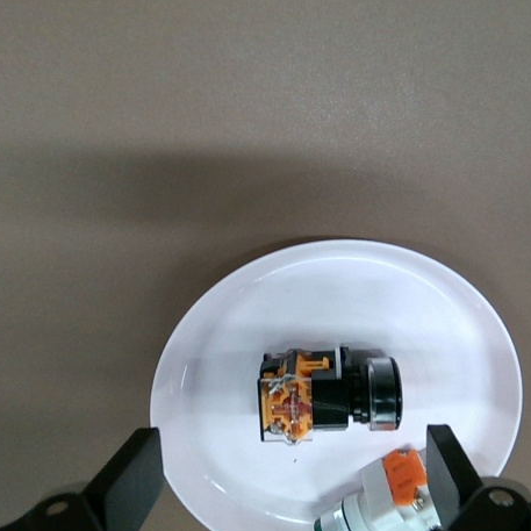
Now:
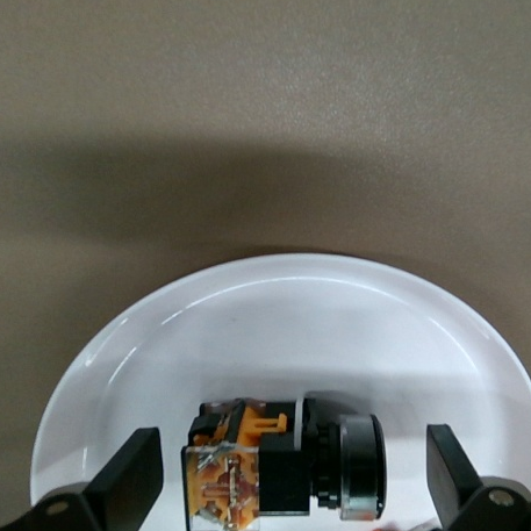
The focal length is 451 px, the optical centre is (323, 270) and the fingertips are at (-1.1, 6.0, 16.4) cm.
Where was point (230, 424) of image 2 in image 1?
[288, 365]
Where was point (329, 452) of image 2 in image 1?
[361, 382]
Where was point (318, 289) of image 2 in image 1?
[349, 266]
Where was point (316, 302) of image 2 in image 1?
[348, 276]
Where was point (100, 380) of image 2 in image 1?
[194, 338]
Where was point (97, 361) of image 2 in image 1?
[193, 324]
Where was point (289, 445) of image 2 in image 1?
[332, 375]
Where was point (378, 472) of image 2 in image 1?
[396, 395]
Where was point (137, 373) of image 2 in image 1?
[219, 332]
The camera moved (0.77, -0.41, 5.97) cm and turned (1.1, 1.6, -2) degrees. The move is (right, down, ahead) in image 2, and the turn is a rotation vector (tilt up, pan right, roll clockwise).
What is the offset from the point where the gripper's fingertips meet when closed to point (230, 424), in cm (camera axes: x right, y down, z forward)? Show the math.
In image 1: (288, 365)
Lens distortion: small
Corrected for the turn = (288, 365) rotated by (-1.1, -1.6, 2) degrees = (272, 373)
Parallax in y = 373 - 424 = -51 px
Pixels from centre = 373 - 270 = 103 px
Depth = (focal length * move down - pixels from centre * move ahead) / parallax = (451 * (-0.41) - 103 * 5.97) / (-51) = (-184.91 - 614.91) / (-51) = -799.82 / (-51) = 15.7 cm
Right of the camera = (x - centre x) * depth / focal length = (230 - 323) * 15.7 / 451 = -3.2 cm
Down from the camera = (y - centre y) * depth / focal length = (424 - 270) * 15.7 / 451 = 5.4 cm
From the fingertips = (right, down, depth) - fingertips = (-3.2, 5.4, 15.7) - (-1.1, 6.0, 16.4) = (-2.1, -0.6, -0.7) cm
Is that point where the fingertips would close? maybe
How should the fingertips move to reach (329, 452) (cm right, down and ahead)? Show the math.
In image 1: (361, 382)
Lens distortion: small
Corrected for the turn = (361, 382) rotated by (-1.1, -1.6, 2) degrees = (344, 392)
Parallax in y = 392 - 452 = -60 px
Pixels from centre = 392 - 270 = 122 px
Depth = (focal length * move down - pixels from centre * move ahead) / parallax = (451 * (-0.41) - 122 * 5.97) / (-60) = (-184.91 - 728.34) / (-60) = -913.25 / (-60) = 15.2 cm
Right of the camera = (x - centre x) * depth / focal length = (329 - 323) * 15.2 / 451 = 0.2 cm
Down from the camera = (y - centre y) * depth / focal length = (452 - 270) * 15.2 / 451 = 6.1 cm
From the fingertips = (right, down, depth) - fingertips = (0.2, 6.1, 15.2) - (-1.1, 6.0, 16.4) = (1.3, 0.1, -1.2) cm
Is that point where the fingertips would close? yes
